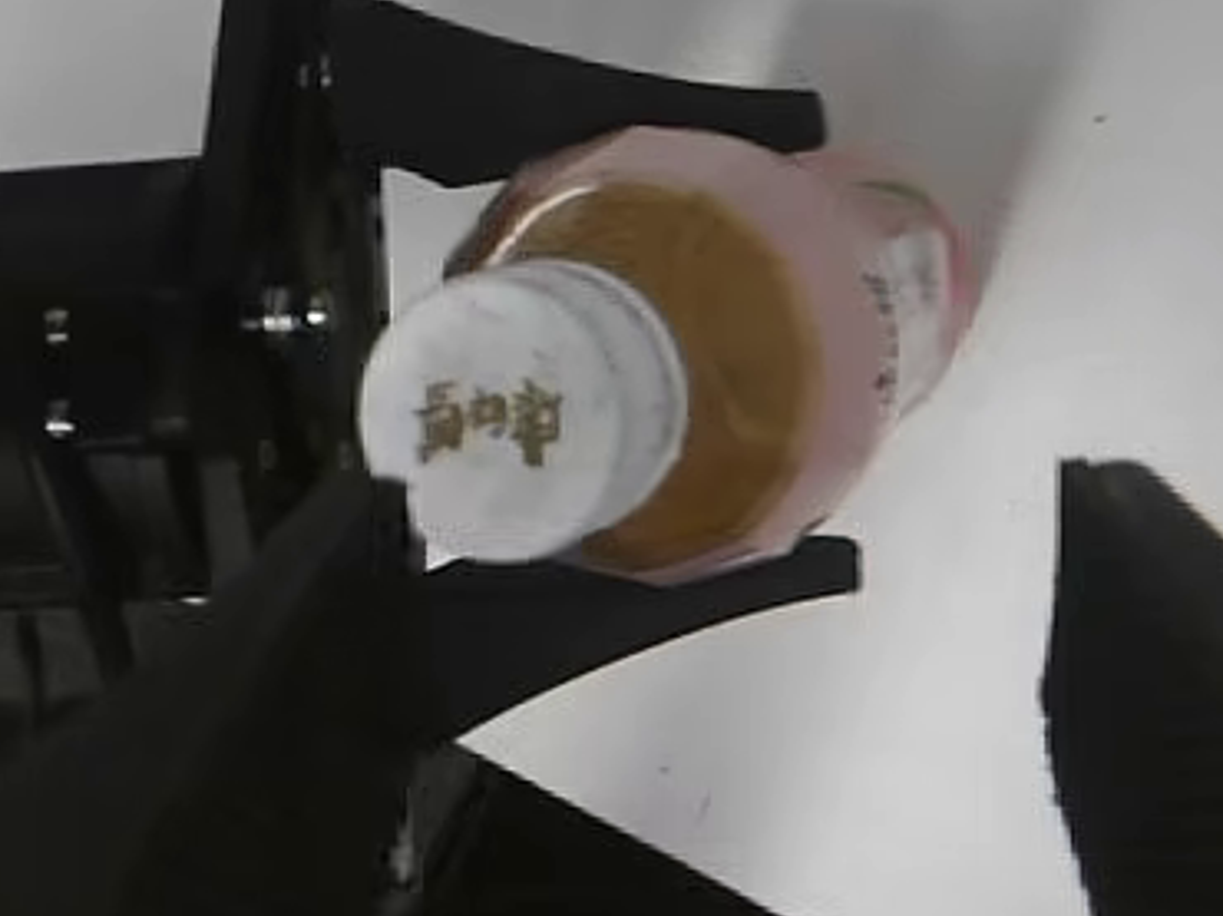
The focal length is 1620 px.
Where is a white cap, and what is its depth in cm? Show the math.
Pixel: (523, 395)
Opposite edges: (442, 289), (607, 525)
Apparent size = √((607 − 442)² + (525 − 289)²) = 288 px
True size ≈ 2.9 cm
Depth = focal length × true size / apparent size = 1620 × 2.9 / 288 = 16.3 cm
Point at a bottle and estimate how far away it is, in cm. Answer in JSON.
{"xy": [685, 325], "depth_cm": 19.2}
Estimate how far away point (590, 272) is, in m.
0.18
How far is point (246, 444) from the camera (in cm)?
22.3
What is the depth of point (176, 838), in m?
0.07
